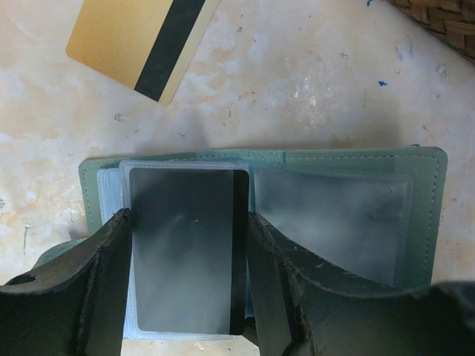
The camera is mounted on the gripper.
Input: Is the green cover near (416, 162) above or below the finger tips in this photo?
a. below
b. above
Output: b
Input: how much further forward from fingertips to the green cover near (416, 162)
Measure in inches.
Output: 0.6 in
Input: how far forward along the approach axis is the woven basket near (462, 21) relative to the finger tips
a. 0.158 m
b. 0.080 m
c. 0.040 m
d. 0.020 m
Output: c
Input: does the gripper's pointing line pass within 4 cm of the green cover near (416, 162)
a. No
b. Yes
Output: a
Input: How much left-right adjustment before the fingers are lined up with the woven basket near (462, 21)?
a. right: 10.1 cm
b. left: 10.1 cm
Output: a
